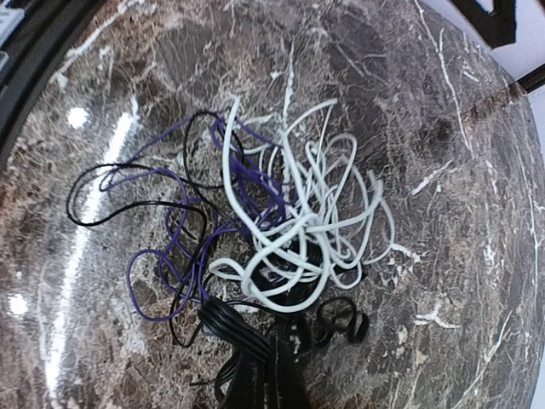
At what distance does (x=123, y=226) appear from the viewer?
0.168m

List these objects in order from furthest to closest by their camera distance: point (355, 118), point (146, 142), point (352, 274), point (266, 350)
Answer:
point (355, 118) → point (352, 274) → point (146, 142) → point (266, 350)

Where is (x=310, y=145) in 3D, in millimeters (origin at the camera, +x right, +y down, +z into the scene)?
(35, -46, 219)

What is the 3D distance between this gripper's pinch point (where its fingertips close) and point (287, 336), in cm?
9.7

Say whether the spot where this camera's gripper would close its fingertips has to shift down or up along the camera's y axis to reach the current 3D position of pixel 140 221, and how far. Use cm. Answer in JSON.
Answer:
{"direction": "up", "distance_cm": 4.2}

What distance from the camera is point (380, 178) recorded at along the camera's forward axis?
0.760 ft

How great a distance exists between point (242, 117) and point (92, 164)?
112mm

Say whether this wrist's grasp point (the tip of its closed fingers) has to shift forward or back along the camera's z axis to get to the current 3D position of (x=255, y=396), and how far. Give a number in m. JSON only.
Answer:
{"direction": "back", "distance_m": 0.031}

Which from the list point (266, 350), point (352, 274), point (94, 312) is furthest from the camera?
point (352, 274)

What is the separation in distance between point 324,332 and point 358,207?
98mm

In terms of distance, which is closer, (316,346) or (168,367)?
(168,367)

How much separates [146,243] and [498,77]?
59.7 centimetres

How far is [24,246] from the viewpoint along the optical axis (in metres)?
0.145

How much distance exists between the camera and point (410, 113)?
0.263m

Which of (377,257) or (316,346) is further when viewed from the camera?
(377,257)

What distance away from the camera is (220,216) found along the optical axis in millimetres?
188

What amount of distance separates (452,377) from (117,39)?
436 mm

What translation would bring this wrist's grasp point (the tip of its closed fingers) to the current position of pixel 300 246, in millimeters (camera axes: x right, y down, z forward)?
(23, -25, 92)

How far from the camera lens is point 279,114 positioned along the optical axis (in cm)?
21.7

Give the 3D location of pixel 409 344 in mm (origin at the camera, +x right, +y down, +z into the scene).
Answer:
(123, 118, 207)

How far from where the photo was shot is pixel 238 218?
190 millimetres

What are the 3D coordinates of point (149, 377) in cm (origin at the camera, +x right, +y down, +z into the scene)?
(-7.2, 10.8, 15.2)

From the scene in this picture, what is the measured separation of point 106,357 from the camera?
14.7cm

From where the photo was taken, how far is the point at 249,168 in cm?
20.0

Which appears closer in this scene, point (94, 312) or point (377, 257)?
point (94, 312)

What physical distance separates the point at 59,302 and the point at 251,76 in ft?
0.705

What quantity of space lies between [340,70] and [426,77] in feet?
0.433
